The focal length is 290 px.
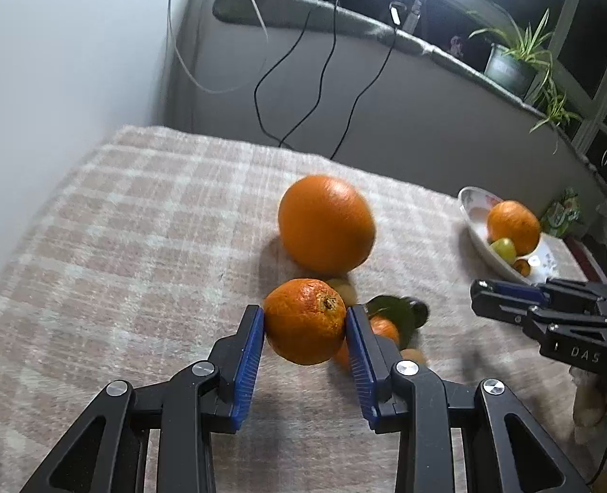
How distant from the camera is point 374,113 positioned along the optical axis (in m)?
0.564

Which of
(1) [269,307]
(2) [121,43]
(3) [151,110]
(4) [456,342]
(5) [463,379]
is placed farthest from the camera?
(3) [151,110]

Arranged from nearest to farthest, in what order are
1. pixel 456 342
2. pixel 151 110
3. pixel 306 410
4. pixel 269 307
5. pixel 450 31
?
pixel 269 307 < pixel 306 410 < pixel 456 342 < pixel 151 110 < pixel 450 31

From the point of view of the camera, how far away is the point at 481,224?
33.4cm

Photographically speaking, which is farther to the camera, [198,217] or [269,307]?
[198,217]

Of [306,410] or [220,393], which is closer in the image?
[220,393]

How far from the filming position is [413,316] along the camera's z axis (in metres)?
0.172

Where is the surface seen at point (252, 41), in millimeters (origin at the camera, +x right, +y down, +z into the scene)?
(-95, -379, 442)

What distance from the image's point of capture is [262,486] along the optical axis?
10.3 centimetres

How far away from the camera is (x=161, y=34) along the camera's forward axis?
1.077 feet

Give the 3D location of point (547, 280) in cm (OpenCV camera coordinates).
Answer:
(20.8, 3.1, 18.5)

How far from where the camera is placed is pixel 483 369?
0.185 m

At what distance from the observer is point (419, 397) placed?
66mm

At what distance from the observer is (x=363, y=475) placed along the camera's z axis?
0.382 feet

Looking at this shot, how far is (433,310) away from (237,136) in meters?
0.519

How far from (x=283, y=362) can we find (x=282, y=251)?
0.286 ft

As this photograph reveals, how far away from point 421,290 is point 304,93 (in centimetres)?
45.0

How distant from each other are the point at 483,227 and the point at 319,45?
42.0 cm

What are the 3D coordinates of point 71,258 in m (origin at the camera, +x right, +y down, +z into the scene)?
(-0.158, 0.010, 0.154)

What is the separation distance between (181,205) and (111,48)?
0.223 m

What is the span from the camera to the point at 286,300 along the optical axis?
0.377ft

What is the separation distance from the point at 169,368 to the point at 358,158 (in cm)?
60.9

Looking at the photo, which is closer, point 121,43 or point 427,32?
point 121,43
